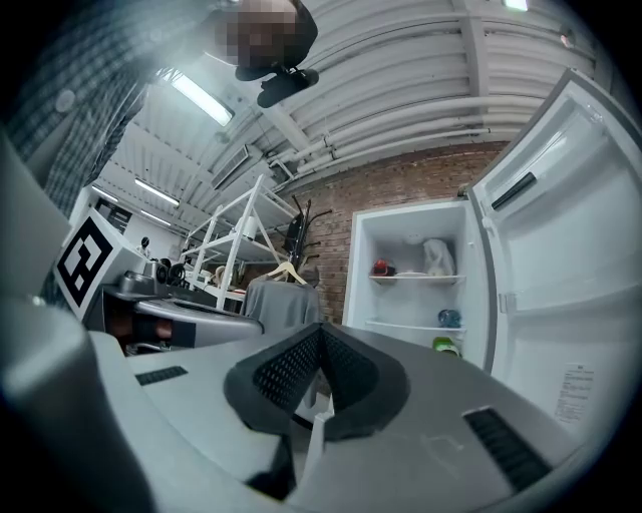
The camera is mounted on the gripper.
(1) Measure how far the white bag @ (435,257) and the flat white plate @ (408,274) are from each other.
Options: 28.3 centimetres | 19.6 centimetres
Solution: 19.6 centimetres
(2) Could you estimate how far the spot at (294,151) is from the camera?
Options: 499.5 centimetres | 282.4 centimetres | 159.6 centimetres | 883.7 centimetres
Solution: 159.6 centimetres
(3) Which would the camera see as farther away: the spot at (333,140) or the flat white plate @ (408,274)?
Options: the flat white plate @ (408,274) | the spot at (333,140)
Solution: the spot at (333,140)
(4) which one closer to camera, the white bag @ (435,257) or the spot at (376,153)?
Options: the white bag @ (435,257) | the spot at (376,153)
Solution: the white bag @ (435,257)
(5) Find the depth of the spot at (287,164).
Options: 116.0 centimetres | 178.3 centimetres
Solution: 178.3 centimetres
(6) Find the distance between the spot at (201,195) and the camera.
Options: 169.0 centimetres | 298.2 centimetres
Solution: 298.2 centimetres
